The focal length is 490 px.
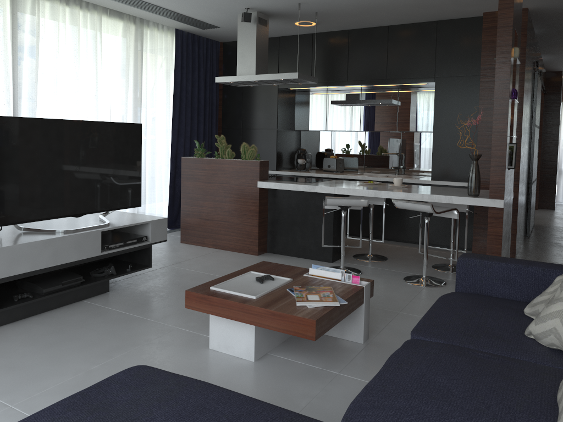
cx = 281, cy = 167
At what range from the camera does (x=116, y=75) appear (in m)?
5.46

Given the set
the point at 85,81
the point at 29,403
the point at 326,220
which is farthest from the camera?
the point at 85,81

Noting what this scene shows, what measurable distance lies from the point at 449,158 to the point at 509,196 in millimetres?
1323

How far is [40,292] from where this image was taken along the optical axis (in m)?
3.16

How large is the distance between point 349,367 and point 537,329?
0.94 meters

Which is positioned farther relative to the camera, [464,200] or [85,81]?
[85,81]

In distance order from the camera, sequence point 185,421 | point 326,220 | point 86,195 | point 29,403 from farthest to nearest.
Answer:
point 326,220 → point 86,195 → point 29,403 → point 185,421

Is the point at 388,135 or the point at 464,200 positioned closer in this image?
the point at 464,200

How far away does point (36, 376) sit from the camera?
237cm

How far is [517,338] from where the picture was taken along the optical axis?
218cm

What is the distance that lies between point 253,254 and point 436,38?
3.12 metres

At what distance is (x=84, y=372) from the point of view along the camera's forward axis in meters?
2.42

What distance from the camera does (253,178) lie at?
4916mm

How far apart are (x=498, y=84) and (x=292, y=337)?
245 centimetres

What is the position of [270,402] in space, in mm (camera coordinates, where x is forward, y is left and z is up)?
(2185, 51, -1057)

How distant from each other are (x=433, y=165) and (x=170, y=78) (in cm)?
340

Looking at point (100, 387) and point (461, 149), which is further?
point (461, 149)

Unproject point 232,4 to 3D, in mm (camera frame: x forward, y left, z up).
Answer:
(4953, 496, 1669)

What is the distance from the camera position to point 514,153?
13.4ft

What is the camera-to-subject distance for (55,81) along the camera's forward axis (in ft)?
15.7

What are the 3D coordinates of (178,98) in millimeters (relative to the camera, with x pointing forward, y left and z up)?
(6234, 1316, 894)

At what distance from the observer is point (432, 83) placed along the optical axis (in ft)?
18.2

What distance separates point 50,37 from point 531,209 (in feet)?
19.7
